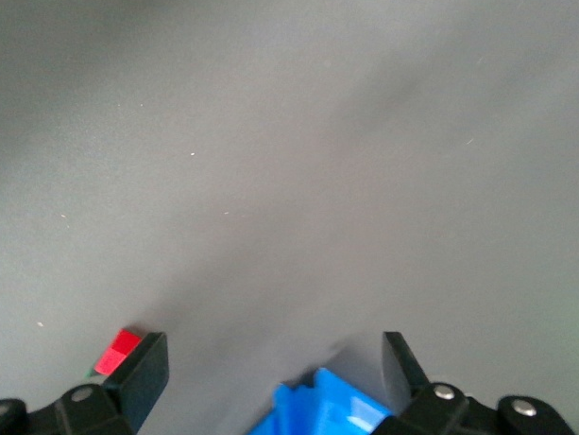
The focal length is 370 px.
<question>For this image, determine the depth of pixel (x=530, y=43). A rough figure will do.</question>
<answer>about 36 centimetres</answer>
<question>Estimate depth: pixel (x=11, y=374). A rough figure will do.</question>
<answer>about 42 centimetres</answer>
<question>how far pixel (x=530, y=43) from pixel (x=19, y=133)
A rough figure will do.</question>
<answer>about 51 centimetres</answer>
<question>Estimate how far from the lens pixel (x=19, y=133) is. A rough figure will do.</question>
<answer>about 34 centimetres</answer>
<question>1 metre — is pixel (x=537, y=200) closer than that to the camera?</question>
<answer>yes</answer>
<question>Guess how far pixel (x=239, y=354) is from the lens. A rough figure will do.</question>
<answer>about 45 centimetres</answer>
